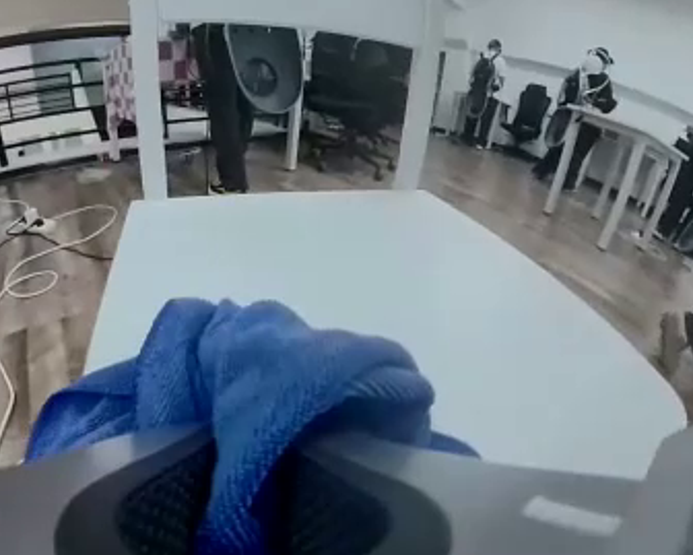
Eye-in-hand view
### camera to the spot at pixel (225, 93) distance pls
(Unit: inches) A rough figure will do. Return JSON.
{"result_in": 43}

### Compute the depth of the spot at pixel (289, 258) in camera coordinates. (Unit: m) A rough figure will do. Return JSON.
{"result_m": 0.25}

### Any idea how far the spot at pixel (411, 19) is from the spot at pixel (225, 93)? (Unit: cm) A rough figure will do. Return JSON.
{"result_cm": 104}

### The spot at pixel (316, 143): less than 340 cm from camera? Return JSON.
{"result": true}

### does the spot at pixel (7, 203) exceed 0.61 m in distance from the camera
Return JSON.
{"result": true}

